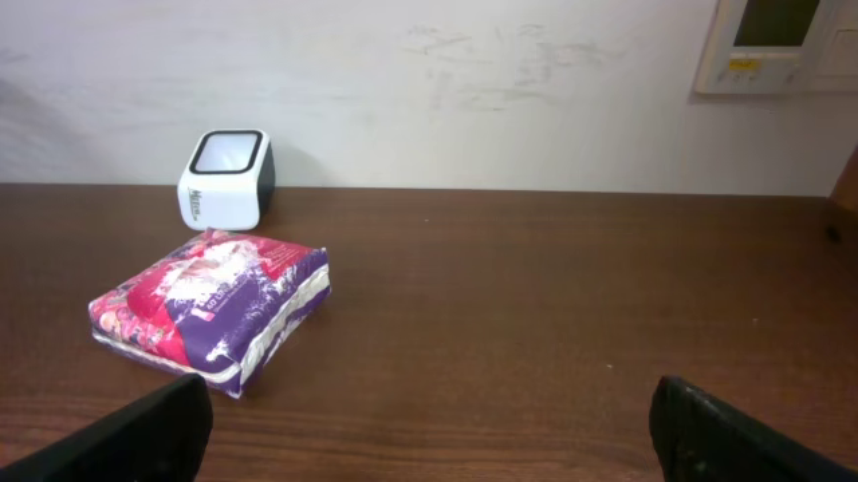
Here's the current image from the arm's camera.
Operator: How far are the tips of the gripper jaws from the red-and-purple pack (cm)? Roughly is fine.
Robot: 24
